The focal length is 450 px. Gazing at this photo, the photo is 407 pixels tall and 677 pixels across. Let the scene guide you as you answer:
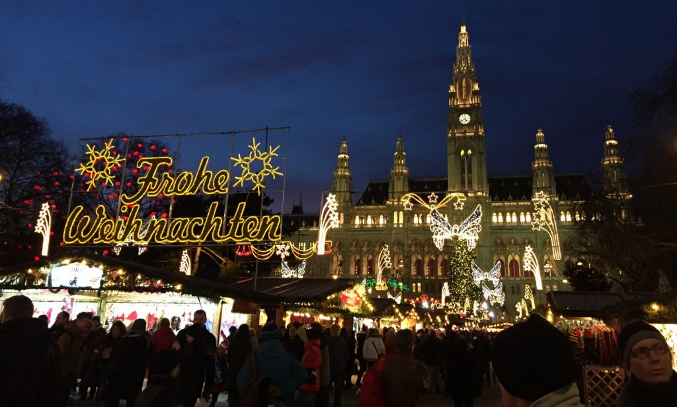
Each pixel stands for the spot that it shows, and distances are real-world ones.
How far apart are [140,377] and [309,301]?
6.27 metres

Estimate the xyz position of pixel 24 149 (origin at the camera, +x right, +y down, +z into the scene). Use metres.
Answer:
(-15.39, -2.66, 21.84)

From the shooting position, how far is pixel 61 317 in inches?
331

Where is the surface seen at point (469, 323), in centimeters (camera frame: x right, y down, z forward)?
(1154, 1058, 3912)

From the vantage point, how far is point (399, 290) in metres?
50.2

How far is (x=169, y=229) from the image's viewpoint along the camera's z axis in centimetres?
1547

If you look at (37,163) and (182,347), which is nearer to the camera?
(182,347)

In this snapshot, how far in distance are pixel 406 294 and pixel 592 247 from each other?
126ft

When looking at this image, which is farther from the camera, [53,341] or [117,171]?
[117,171]

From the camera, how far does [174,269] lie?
74.5 feet

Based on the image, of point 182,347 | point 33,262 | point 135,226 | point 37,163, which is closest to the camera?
point 182,347

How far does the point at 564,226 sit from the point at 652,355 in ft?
216

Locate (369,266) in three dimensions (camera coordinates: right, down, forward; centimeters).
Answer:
(464, 947, 6712)

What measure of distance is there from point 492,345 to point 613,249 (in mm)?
23257

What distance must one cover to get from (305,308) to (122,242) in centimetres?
711

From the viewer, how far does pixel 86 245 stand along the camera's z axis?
16.1 meters

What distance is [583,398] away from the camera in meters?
8.15

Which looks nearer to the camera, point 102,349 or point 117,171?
point 102,349

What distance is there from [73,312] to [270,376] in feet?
31.7

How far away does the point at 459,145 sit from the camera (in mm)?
66125

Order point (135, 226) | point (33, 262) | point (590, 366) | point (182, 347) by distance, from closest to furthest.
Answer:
point (182, 347) < point (590, 366) < point (33, 262) < point (135, 226)

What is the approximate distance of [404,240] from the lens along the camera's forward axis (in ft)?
215

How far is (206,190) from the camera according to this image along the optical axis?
15.9 m
